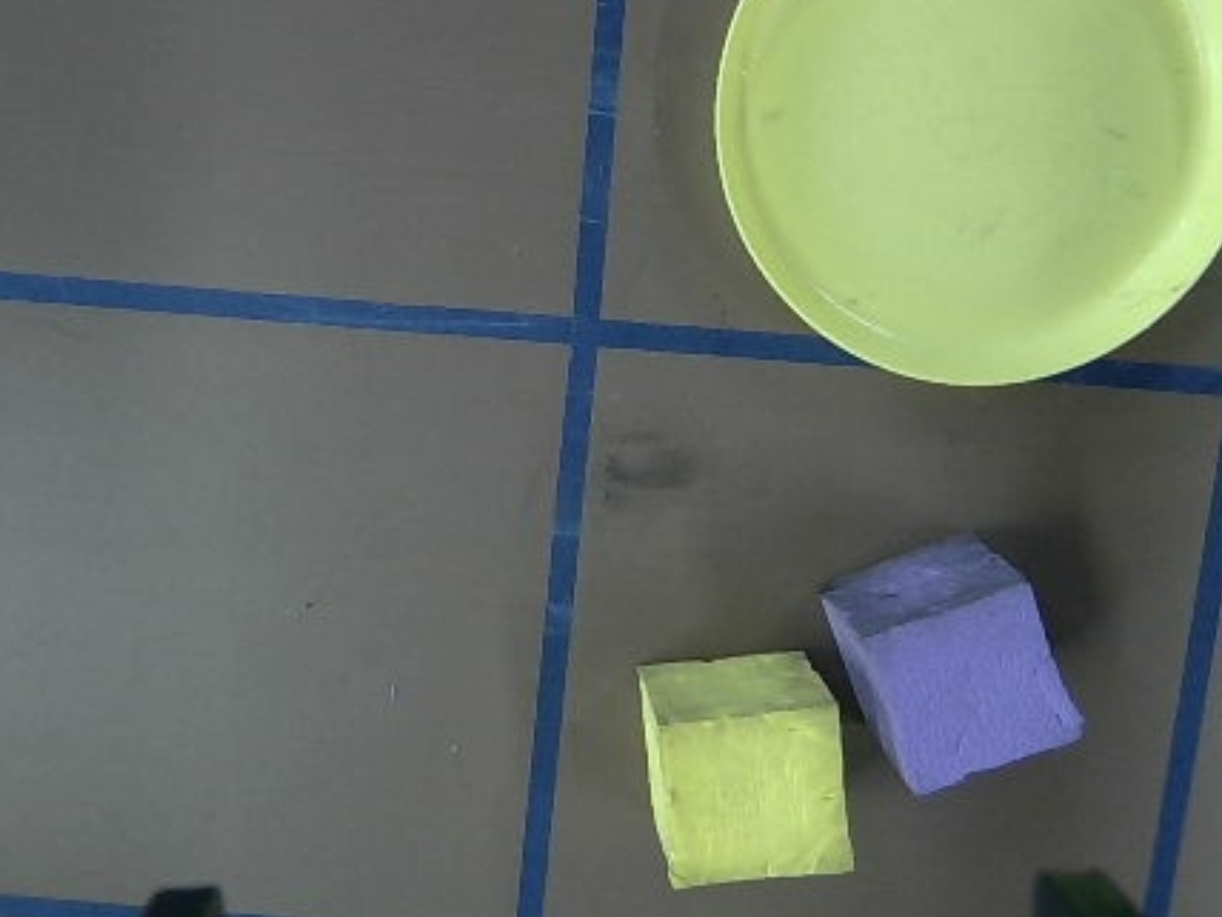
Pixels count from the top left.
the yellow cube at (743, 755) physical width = 6.4cm
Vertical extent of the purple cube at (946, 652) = 6.4cm
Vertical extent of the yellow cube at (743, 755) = 6.2cm
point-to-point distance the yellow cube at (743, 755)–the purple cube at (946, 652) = 7.4cm
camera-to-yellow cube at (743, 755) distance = 43.4cm
